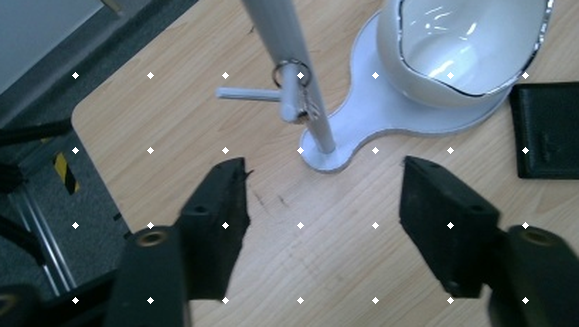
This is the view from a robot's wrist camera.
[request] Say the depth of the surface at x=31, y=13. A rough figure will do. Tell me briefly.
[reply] 105 centimeters, roughly.
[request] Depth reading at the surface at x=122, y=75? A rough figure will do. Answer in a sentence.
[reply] It's roughly 43 centimeters from the lens.
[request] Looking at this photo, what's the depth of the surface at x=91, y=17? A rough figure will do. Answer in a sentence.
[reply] The surface at x=91, y=17 sits about 118 centimeters away.
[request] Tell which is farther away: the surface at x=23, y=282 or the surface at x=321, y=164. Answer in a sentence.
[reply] The farther one is the surface at x=23, y=282.
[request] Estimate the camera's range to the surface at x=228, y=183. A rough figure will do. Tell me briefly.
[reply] Roughly 9 centimeters from the viewpoint.
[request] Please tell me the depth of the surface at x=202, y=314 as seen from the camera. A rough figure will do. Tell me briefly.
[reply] 33 centimeters, roughly.
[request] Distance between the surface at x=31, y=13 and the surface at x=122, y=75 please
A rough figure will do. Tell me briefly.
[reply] Around 97 centimeters, point to point.
